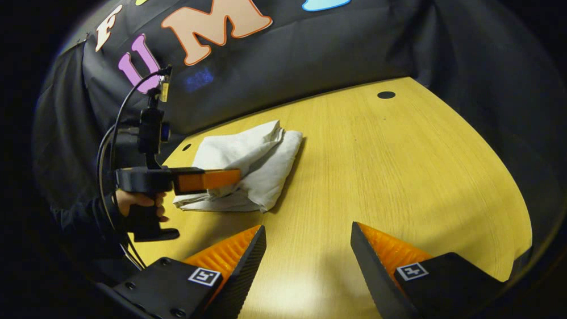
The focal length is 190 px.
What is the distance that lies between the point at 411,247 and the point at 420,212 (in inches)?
5.59

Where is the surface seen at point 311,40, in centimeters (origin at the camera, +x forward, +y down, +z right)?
(46.8, -43.8, 7.6)

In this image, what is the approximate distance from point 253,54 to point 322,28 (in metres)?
0.26

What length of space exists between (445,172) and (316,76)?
52.3 cm

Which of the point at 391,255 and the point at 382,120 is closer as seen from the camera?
the point at 391,255

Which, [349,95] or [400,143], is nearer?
[400,143]

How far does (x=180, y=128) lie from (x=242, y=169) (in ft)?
2.26

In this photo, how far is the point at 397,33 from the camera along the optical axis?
1.218ft

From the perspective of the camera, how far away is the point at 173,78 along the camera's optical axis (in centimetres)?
60.3

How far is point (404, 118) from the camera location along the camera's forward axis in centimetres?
34.4

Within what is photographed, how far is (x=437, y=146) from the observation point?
24.4 cm

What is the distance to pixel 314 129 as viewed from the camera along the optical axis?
1.542 ft

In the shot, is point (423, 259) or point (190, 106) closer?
point (423, 259)

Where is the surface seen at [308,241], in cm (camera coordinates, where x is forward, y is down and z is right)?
(23.9, 13.6, 3.3)

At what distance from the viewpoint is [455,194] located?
0.557ft

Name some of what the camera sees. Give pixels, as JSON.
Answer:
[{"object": "cable", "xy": [100, 158]}]

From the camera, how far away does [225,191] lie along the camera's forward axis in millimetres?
354

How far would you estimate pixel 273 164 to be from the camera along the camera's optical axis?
365mm
